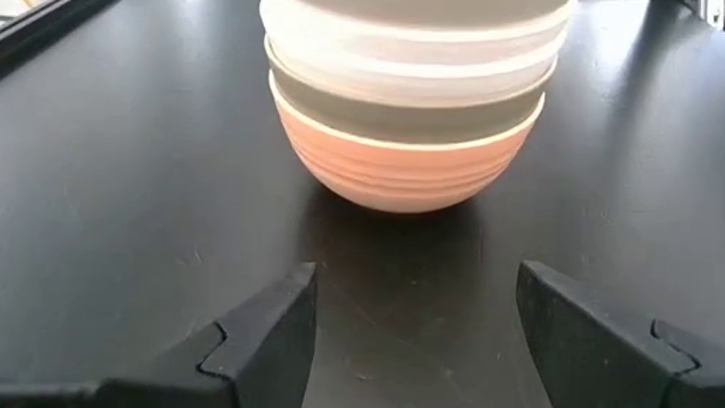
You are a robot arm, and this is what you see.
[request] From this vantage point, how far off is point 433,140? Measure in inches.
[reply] About 7.7 in.
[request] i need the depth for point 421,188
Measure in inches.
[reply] About 8.6 in.
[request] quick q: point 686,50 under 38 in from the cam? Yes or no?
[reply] Yes.
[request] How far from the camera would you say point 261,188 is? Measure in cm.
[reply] About 30.0 cm.
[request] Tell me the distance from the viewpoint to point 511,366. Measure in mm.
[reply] About 209 mm.
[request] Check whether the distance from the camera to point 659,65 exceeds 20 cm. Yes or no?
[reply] Yes.
